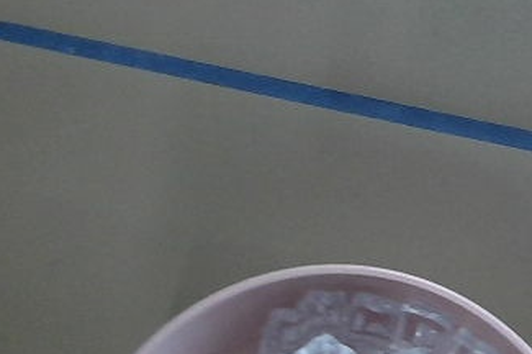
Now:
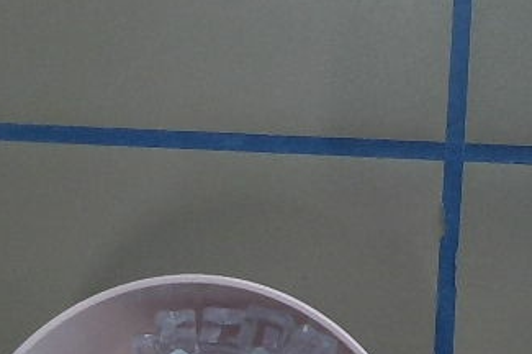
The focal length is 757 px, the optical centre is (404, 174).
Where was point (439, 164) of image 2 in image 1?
out of view
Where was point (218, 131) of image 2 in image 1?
[373, 97]
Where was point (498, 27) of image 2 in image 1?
out of view
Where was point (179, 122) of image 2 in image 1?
[332, 80]
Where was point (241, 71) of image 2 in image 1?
[407, 35]
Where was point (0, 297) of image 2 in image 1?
[117, 235]
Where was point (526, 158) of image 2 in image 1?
out of view
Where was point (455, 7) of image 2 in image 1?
out of view
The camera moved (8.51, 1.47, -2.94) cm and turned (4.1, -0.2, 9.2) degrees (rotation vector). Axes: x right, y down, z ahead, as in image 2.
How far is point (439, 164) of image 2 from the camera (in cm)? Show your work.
Match in image 1: out of view, so can't triangulate
Depth ≈ 40.9 cm
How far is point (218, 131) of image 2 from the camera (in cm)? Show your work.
Match in image 1: (373, 97)
Lens distortion: small
Corrected for the turn = (373, 97) rotated by (-4.1, 0.2, -9.2) degrees = (368, 157)
Shift in x = 368 - 218 = 150 px
Pixels from centre = 368 - 404 = -36 px
Depth = (focal length * move right - pixels from centre * move ahead) / shift = (757 * 8.51 - (-36) * (-2.94)) / 150 = (6442.07 - 105.84) / 150 = 6336.23 / 150 = 42.2 cm
